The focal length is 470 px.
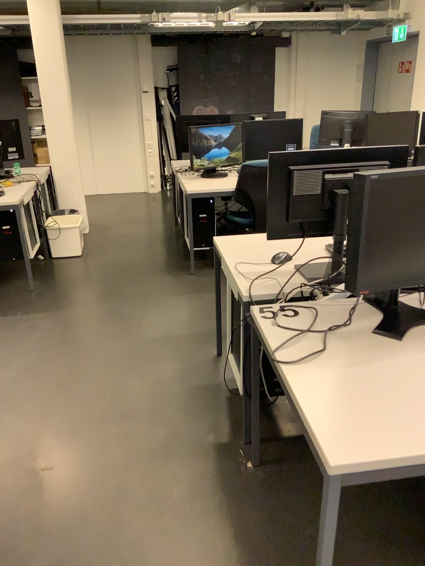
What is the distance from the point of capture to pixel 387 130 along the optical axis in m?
4.52

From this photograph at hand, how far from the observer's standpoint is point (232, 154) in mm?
4270

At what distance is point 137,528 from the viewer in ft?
5.58

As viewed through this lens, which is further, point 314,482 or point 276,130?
point 276,130

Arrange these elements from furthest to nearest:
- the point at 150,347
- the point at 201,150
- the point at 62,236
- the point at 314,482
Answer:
the point at 62,236 > the point at 201,150 > the point at 150,347 > the point at 314,482

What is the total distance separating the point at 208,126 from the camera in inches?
162

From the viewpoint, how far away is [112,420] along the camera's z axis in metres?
2.26

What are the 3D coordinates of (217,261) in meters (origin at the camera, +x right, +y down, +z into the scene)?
(0.03, -0.09, 2.68)

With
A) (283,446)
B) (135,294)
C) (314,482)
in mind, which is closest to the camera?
(314,482)

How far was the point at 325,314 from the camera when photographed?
1.64 meters

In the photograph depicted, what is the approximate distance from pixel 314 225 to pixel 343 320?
19.2 inches

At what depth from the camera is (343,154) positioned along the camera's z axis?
185 cm

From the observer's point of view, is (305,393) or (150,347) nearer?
(305,393)

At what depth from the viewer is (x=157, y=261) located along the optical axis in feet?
14.1

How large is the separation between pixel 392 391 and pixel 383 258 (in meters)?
0.41

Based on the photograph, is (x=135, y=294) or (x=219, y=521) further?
(x=135, y=294)

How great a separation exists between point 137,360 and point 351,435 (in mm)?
1854

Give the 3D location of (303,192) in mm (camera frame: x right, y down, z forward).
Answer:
(366, -338, 1877)

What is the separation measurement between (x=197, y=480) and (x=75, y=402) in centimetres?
83

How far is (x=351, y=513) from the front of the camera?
175cm

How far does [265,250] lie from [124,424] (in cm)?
108

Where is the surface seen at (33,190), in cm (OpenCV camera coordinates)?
(-159, -77, 418)

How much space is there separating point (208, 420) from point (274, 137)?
290 cm
